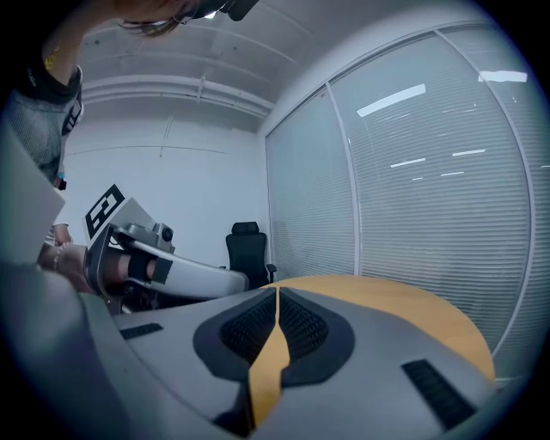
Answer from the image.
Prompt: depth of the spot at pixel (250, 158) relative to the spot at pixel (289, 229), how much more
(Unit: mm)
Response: 439 millimetres

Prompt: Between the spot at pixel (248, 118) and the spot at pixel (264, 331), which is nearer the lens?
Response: the spot at pixel (264, 331)

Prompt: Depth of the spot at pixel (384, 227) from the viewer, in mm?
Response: 662 millimetres

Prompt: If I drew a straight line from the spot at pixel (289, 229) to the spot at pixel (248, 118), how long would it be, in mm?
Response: 2021 millimetres

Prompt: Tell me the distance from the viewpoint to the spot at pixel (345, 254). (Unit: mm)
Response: 896 millimetres

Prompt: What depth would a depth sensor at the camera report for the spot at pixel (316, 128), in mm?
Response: 1011 millimetres

